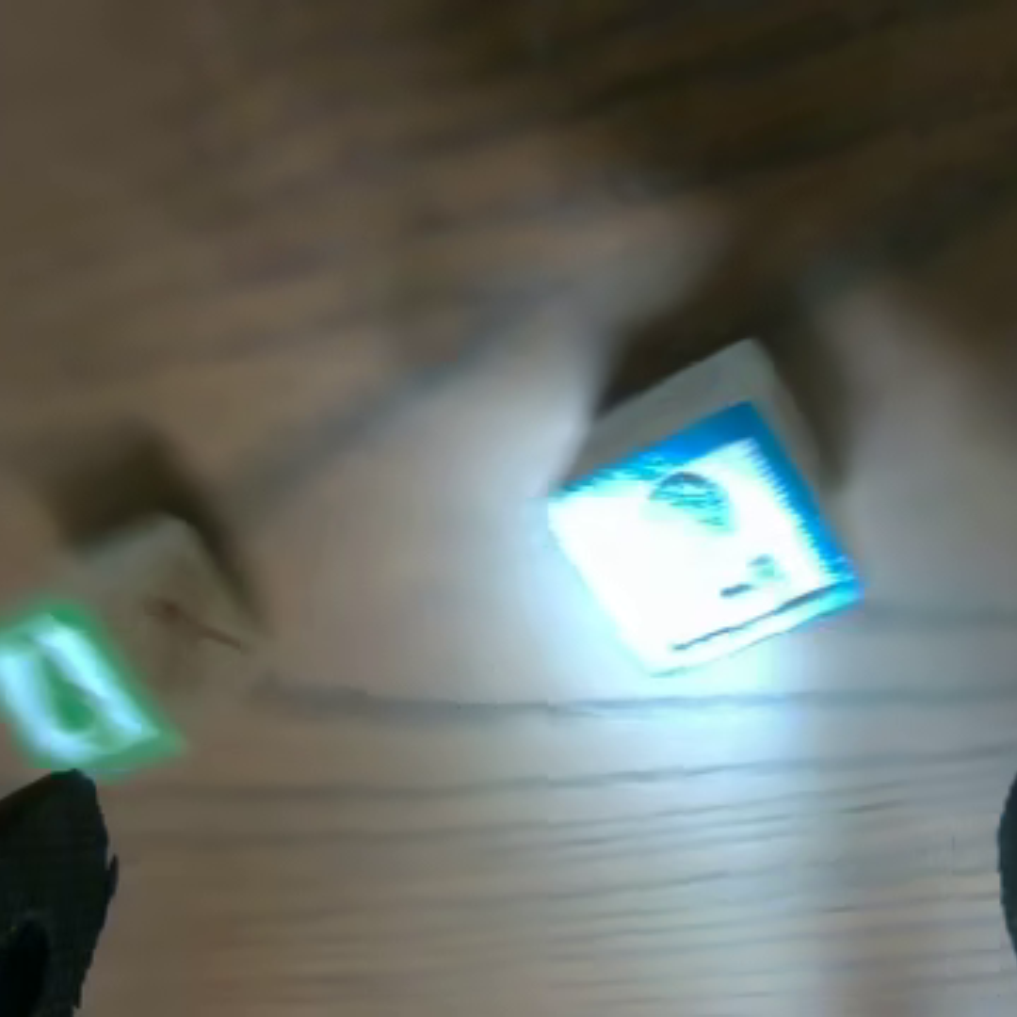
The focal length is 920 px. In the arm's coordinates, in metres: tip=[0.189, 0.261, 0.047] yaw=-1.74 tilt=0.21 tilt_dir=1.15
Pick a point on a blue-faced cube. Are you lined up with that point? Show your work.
Blue-faced cube: at (704, 538)
Going straight down, the gripper lands at: (617, 584)
Error right in the picture ~ 0.015 m
Error up in the picture ~ 0.022 m
Picture right, in the arm's axes = (cos(yaw), sin(yaw)) = (cos(-1.74), sin(-1.74)) = (-0.168, -0.986)
Picture up, in the arm's axes = (-sin(yaw), cos(yaw)) = (0.986, -0.168)
Move = error right * picture right + error up * picture up = 0.015 * (-0.168, -0.986) + 0.022 * (0.986, -0.168) = (0.019, -0.018) m
New position = tip + move = (0.189, 0.261) + (0.019, -0.018) = (0.208, 0.243) m
Distance to move = sqrt(0.019**2 + (-0.018)**2) = 0.026 m
Lined up (within 0.02 m)? 0.026 >= 0.02, so no
